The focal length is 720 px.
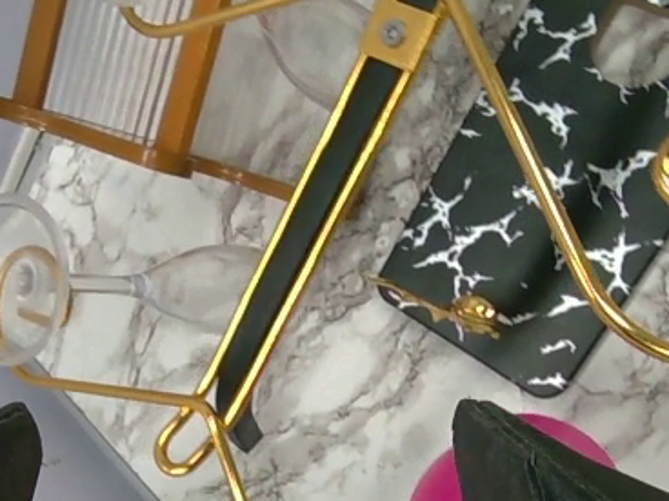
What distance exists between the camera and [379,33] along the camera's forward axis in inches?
8.07

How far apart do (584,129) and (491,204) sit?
0.066 meters

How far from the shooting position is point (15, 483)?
0.127 m

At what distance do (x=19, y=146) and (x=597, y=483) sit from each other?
69.7 centimetres

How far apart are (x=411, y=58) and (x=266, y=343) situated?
9.4 cm

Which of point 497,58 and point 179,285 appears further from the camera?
point 497,58

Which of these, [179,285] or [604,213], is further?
[604,213]

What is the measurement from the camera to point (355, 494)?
505 millimetres

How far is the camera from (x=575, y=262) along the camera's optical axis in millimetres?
171

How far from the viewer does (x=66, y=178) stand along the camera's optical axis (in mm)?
652

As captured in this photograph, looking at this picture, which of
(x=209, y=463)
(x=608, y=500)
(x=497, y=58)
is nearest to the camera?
(x=608, y=500)

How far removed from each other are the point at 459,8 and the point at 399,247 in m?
0.295

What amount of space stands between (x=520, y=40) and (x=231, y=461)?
33.5cm

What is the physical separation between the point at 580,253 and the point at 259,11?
12.5 centimetres

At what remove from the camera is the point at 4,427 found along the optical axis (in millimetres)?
123

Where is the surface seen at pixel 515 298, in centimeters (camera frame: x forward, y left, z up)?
(44.5, -11.0, -3.0)

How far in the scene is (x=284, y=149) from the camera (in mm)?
546

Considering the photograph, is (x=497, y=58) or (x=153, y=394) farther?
(x=497, y=58)

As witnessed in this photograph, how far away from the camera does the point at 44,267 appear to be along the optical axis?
0.277 meters

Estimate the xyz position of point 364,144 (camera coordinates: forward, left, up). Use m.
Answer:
(0.210, -0.008, 0.030)

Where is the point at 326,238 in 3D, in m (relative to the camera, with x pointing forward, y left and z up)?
(0.216, 0.003, 0.003)

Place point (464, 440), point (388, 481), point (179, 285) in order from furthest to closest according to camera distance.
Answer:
point (388, 481) > point (179, 285) > point (464, 440)

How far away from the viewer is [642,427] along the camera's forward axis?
42.7cm
